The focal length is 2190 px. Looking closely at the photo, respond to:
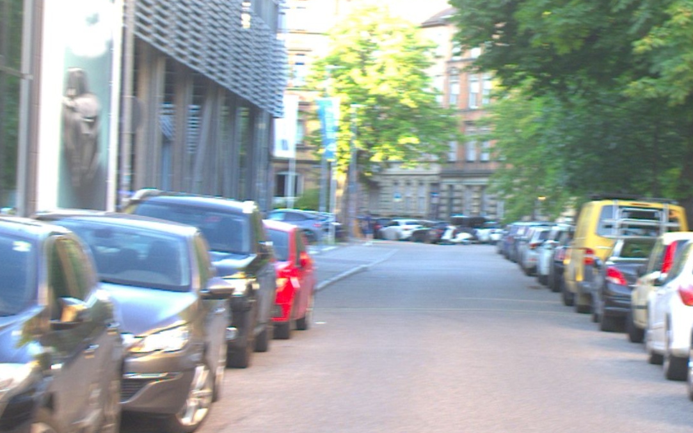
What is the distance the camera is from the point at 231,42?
49399 millimetres

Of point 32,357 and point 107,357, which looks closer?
point 32,357

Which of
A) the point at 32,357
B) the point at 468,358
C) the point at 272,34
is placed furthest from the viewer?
the point at 272,34

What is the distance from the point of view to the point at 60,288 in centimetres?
1119

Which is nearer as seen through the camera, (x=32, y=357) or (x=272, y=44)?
(x=32, y=357)

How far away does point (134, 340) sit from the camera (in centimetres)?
1273

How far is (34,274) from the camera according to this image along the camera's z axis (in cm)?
1169

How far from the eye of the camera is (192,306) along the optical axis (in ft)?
50.8

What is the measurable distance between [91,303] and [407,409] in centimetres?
658

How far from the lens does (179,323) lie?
15185 millimetres

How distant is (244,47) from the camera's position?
51483 mm

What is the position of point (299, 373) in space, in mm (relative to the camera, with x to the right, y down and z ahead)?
(-459, 1547, 21683)

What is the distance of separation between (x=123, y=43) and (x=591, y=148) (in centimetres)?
3111

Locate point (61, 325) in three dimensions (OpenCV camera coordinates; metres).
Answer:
(-1.40, 0.53, 10.75)

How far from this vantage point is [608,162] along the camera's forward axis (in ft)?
205

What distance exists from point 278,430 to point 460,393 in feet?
12.8

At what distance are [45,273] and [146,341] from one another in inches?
138

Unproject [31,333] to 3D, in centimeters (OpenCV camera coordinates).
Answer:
(-151, 56, 1050)

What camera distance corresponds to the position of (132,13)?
110 feet

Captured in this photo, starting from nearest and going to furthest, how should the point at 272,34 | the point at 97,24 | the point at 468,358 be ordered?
1. the point at 468,358
2. the point at 97,24
3. the point at 272,34

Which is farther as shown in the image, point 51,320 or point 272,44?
point 272,44

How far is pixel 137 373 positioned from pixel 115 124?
1931cm

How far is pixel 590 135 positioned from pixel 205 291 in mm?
46633
